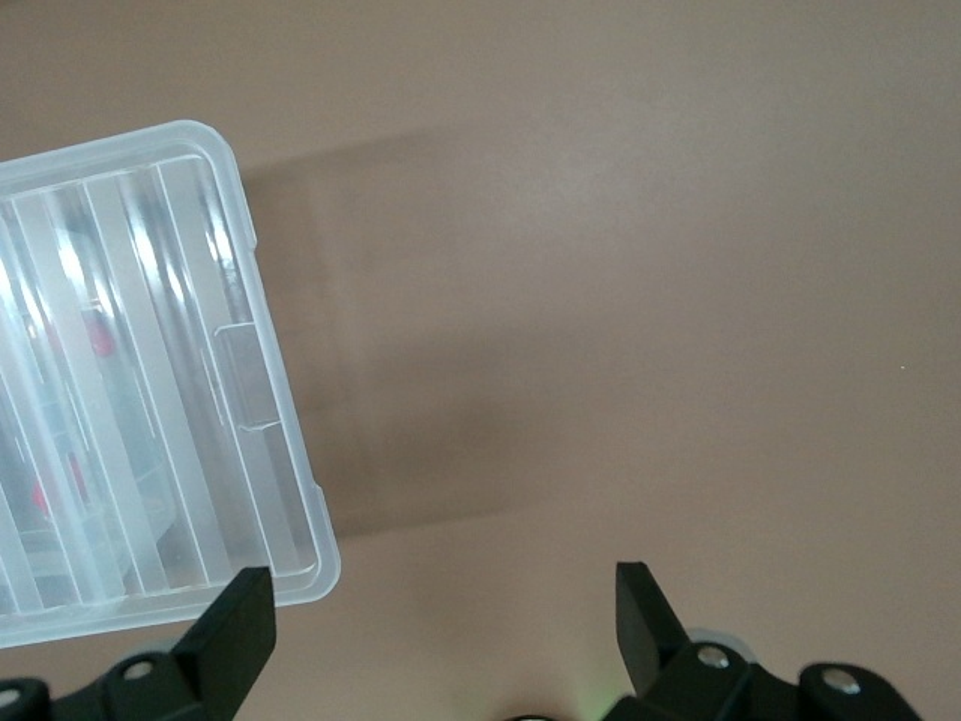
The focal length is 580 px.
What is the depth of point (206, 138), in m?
0.425
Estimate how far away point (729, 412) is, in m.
0.619
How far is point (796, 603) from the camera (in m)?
0.657
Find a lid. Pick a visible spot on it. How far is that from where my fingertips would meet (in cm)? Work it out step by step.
Where the fingertips would meet: pixel (446, 574), depth ≈ 16.4 cm
Lid: pixel (167, 389), depth ≈ 54.8 cm
Forward = object depth - fingertip depth = 54.8 - 16.4 = 38.4 cm
Right of the fingertips ≈ -29.0 cm
Down from the fingertips ≈ -3.4 cm
Total distance = √(forward² + right² + down²) = √(38.4² + (-29.0)² + (-3.4)²) = 48.2 cm
